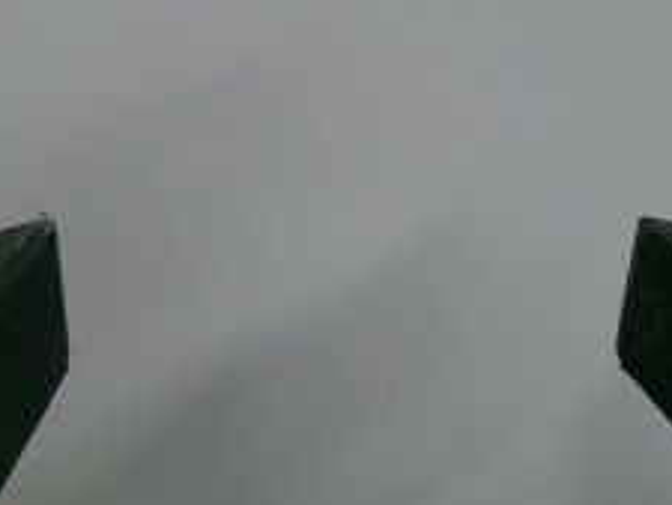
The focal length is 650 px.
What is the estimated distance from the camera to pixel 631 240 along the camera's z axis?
16.2 cm

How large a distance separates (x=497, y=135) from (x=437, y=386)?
0.070 meters

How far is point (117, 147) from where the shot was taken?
0.163m

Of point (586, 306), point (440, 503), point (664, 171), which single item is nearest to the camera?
point (440, 503)

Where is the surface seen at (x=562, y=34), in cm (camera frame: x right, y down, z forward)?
(6.6, -6.4, 19.3)

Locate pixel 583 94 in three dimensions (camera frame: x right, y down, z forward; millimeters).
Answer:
(68, -44, 183)

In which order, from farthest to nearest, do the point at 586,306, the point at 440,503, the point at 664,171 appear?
1. the point at 664,171
2. the point at 586,306
3. the point at 440,503

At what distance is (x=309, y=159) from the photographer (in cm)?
16.6

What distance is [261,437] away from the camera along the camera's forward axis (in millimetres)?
132

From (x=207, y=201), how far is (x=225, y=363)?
41 millimetres

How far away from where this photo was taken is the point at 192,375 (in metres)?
0.137

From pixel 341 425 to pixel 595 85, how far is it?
11.9 centimetres

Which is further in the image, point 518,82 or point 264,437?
point 518,82

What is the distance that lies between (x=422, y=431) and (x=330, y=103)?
0.088 m

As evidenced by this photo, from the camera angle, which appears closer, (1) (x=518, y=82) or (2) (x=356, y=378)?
(2) (x=356, y=378)

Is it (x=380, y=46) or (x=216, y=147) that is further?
(x=380, y=46)

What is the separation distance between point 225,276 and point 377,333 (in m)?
0.037

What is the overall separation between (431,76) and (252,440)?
109 millimetres

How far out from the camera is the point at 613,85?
185 mm

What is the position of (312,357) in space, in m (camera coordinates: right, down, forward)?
(-0.005, 0.022, 0.141)

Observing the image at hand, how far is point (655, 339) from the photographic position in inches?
3.72

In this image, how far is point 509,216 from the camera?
0.162m

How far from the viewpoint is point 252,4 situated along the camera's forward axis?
19.0cm
